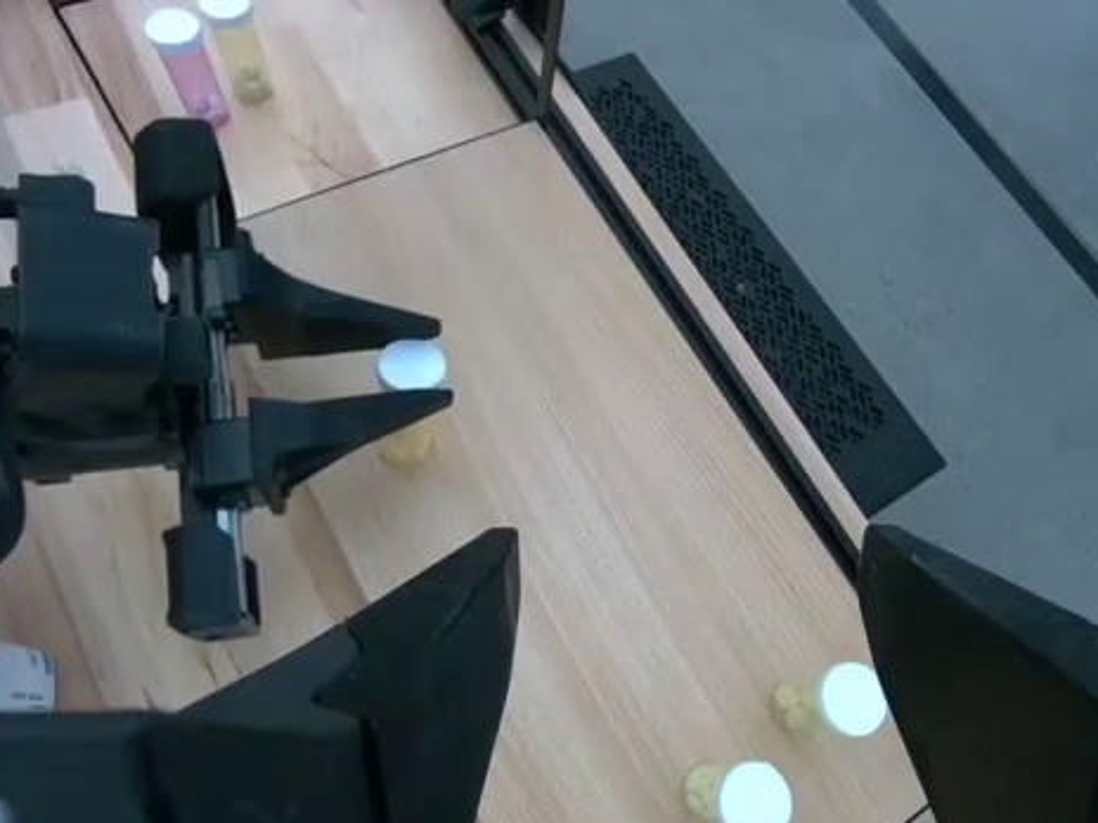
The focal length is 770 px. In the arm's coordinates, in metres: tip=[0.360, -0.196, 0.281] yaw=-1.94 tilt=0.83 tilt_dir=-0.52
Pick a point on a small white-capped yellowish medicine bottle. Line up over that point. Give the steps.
Small white-capped yellowish medicine bottle: at (410, 365)
Where the gripper would land: (553, 727)
Offset right in the picture ≈ -0.068 m
Offset up in the picture ≈ 0.126 m
Picture right, in the arm's axes = (cos(yaw), sin(yaw)) = (cos(-1.94), sin(-1.94)) = (-0.361, -0.933)
Picture up, in the arm's axes = (-sin(yaw), cos(yaw)) = (0.933, -0.361)
Move = offset right × picture right + offset up × picture up = -0.068 × (-0.361, -0.933) + 0.126 × (0.933, -0.361) = (0.142, 0.018) m
Goal = tip + move = (0.360, -0.196) + (0.142, 0.018) = (0.502, -0.178) m
Length of the move = √(0.142² + 0.018²) = 0.143 m
Lined up before moving (within 0.02 m)? 0.143 ≥ 0.02, so no
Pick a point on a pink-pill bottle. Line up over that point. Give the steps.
Pink-pill bottle: at (183, 55)
Where the gripper would land: (553, 727)
Offset right in the picture ≈ -0.216 m
Offset up in the picture ≈ 0.329 m
Picture right, in the arm's axes = (cos(yaw), sin(yaw)) = (cos(-1.94), sin(-1.94)) = (-0.361, -0.933)
Picture up, in the arm's axes = (-sin(yaw), cos(yaw)) = (0.933, -0.361)
Move = offset right × picture right + offset up × picture up = -0.216 × (-0.361, -0.933) + 0.329 × (0.933, -0.361) = (0.385, 0.083) m
Goal = tip + move = (0.360, -0.196) + (0.385, 0.083) = (0.745, -0.113) m
Length of the move = √(0.385² + 0.083²) = 0.394 m
Lined up before moving (within 0.02 m)? 0.394 ≥ 0.02, so no
